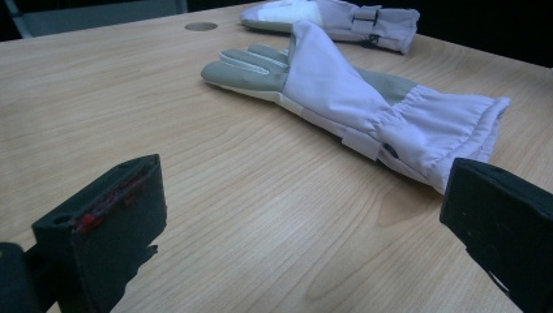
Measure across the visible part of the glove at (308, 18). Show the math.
Physical size ≈ 23.7 cm
Edge pixels: (243, 11), (416, 32)
Apparent size = sqrt((416 - 243)^2 + (32 - 11)^2) = 174 px
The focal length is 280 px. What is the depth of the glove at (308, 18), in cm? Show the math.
Depth = focal length * physical size / apparent size = 280 * 23.7 / 174 = 38.1 cm
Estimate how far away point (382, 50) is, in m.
0.375
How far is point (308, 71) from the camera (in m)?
0.222
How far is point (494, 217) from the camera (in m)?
0.070
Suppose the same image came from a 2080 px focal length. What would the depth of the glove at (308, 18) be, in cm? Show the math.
Depth = focal length * physical size / apparent size = 2080 * 23.7 / 174 = 283.3 cm
